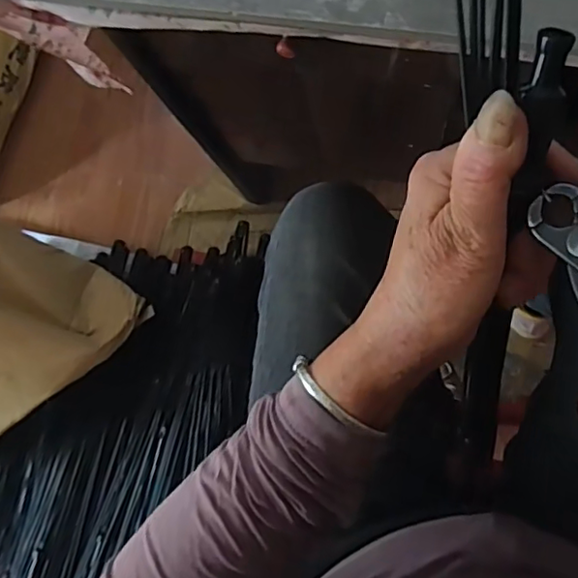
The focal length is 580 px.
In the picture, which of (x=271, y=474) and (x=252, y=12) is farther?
(x=252, y=12)

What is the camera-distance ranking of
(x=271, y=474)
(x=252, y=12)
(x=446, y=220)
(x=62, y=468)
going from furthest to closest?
(x=62, y=468)
(x=252, y=12)
(x=271, y=474)
(x=446, y=220)

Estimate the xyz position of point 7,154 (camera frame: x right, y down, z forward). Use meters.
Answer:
(-0.569, -0.286, 1.258)

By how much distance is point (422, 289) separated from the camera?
0.238 metres

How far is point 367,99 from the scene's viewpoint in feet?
1.969

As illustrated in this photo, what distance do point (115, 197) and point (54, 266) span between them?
0.793 ft

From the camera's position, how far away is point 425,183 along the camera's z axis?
24.0 cm

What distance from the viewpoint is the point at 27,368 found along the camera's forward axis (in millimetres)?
930

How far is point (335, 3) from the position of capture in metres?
0.345

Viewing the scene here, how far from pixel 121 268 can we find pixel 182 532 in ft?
3.034

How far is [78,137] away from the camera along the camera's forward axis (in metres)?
1.266

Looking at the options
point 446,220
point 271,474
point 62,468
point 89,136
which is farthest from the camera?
point 89,136

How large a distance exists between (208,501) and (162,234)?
946mm

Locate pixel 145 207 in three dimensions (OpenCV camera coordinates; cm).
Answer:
(-27.8, -17.0, 119.9)

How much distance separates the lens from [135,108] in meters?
1.251

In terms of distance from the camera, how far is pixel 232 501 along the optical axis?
283 millimetres

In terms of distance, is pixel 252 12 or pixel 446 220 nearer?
pixel 446 220

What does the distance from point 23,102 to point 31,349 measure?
585mm

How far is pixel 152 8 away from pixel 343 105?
291 mm

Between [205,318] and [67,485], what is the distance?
34.9 cm

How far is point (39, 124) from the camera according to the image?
4.116 feet

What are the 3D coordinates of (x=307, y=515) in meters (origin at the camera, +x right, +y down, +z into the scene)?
(0.011, 0.098, 0.278)
